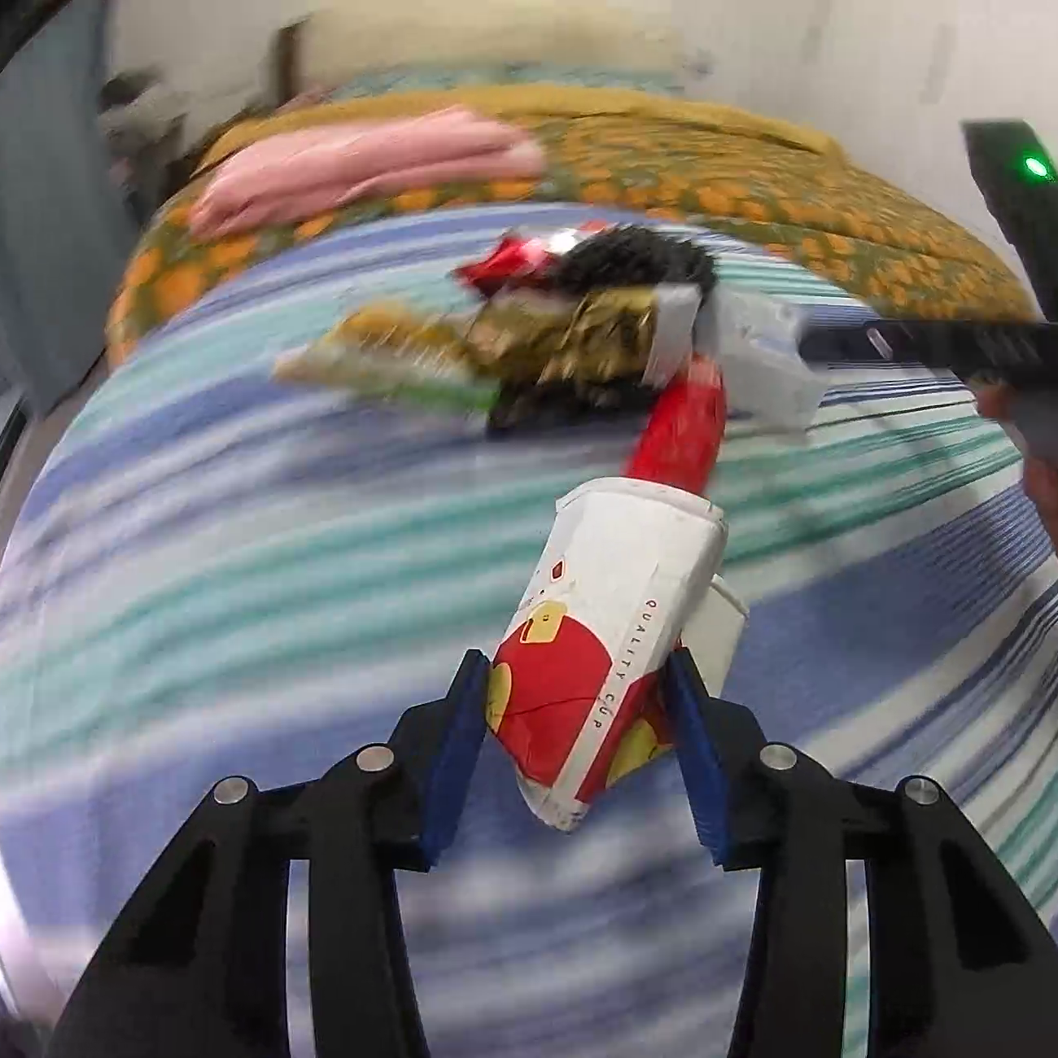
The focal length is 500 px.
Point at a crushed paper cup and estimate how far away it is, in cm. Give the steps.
Location: (631, 553)
Edges: (514, 614), (656, 674)
Apparent span = √((656 − 514)² + (674 − 614)²) = 154 px
True span ≈ 3.7 cm
Depth = focal length × true span / apparent span = 500 × 3.7 / 154 = 12.0 cm
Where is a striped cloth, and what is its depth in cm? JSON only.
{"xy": [238, 570], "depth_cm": 15.0}
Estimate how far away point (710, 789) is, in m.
0.07
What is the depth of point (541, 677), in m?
0.11
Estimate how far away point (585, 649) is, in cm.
10.8
